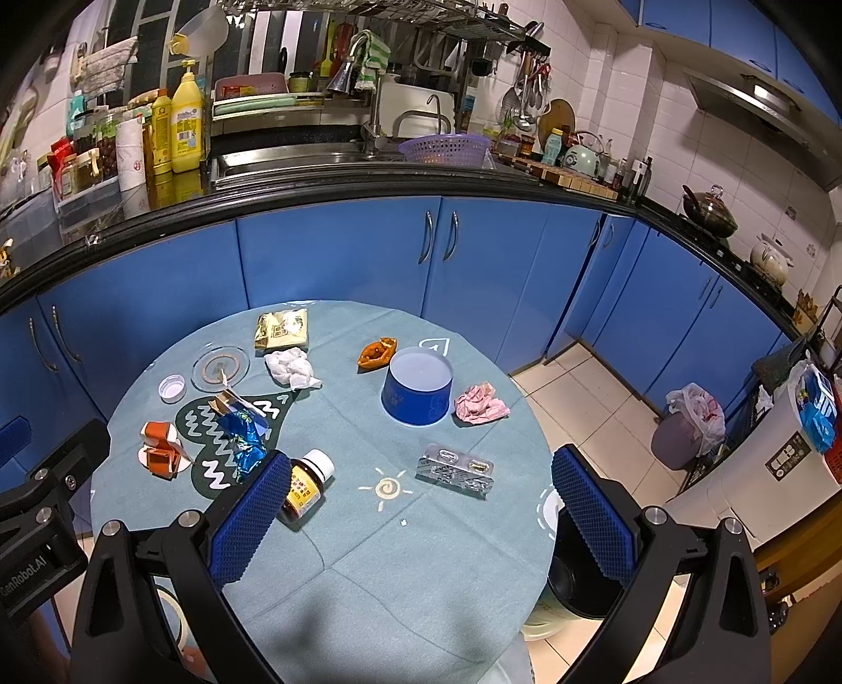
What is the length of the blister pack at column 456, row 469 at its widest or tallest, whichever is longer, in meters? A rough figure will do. roughly 0.08 meters
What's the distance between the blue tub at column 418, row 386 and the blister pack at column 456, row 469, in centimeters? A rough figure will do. roughly 9 centimeters
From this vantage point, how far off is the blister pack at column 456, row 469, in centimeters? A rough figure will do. roughly 29 centimeters
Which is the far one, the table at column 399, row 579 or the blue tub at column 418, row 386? the blue tub
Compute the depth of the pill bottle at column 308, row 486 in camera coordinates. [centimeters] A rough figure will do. roughly 25 centimeters
